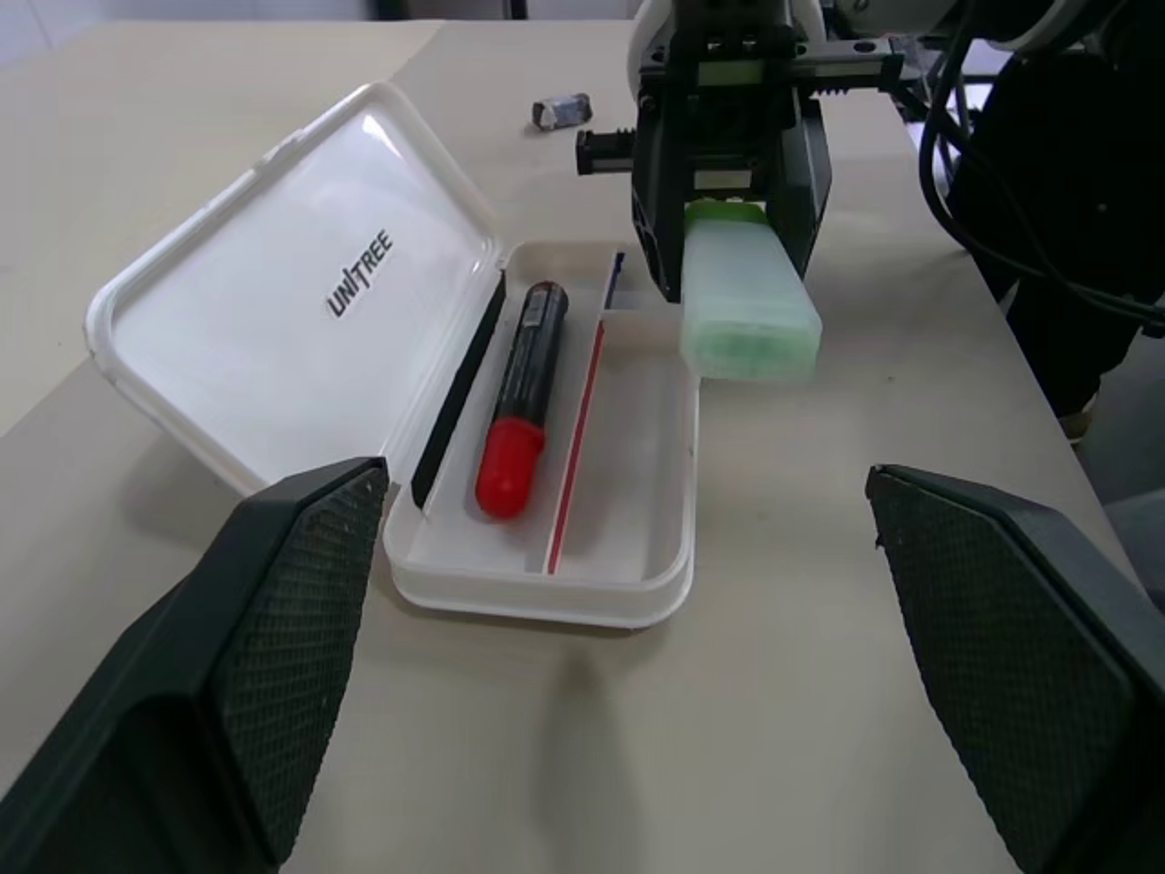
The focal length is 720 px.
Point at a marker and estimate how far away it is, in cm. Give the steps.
Position in the image: (516, 437)
Edges: (500, 393), (547, 406)
Size in pixels = sqrt((547 - 500)**2 + (406 - 393)**2) = 49 px
Physical size ~ 1.6 cm
Depth = focal length * physical size / size in pixels = 720 * 1.6 / 49 = 23.5 cm
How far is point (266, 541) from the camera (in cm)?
6.9
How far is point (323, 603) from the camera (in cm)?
7.7
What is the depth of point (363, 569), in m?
0.091
